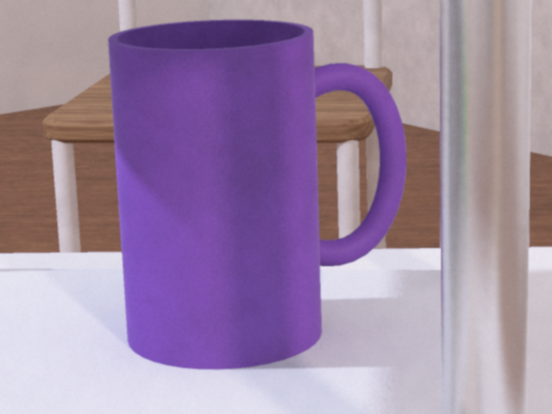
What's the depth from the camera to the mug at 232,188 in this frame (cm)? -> About 49.4 centimeters.
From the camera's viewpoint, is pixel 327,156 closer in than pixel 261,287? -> No
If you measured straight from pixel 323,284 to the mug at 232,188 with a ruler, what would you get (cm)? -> Somewhere around 11.5 centimeters.
